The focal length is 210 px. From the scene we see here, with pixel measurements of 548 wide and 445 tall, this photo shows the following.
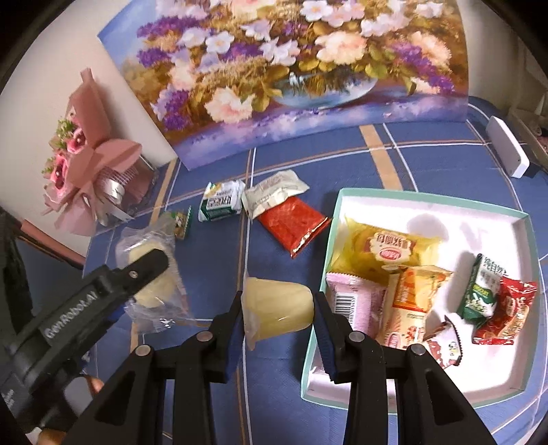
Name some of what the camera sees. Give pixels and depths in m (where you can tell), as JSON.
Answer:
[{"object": "pink bouquet", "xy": [86, 171]}, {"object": "flower painting", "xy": [291, 68], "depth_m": 0.236}, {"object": "cream sachet", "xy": [274, 195], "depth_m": 0.265}, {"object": "pale yellow jelly cup", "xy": [277, 310], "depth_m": 0.106}, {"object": "red packet", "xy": [295, 223], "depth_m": 0.239}]

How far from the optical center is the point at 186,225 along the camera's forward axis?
1.088ft

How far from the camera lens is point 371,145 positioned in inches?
11.03

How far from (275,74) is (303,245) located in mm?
261

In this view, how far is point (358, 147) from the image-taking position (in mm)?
288

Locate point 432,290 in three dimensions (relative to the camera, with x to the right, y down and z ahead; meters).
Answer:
(0.120, 0.038, 0.128)

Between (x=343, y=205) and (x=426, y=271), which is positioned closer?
(x=426, y=271)

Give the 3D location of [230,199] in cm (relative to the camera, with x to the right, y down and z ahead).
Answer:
(-6.7, -6.0, 29.3)

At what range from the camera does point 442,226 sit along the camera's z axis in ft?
0.650

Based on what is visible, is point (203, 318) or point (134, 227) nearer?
point (203, 318)

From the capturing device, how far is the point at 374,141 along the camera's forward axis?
282mm

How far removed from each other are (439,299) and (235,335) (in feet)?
0.702

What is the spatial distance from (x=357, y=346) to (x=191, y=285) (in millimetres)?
273

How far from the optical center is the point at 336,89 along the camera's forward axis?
25.7 centimetres

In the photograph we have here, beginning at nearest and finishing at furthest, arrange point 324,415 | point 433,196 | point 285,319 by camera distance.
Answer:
point 285,319, point 324,415, point 433,196

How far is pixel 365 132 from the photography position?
0.970 ft

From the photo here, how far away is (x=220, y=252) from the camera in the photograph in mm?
294

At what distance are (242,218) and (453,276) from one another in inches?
11.49
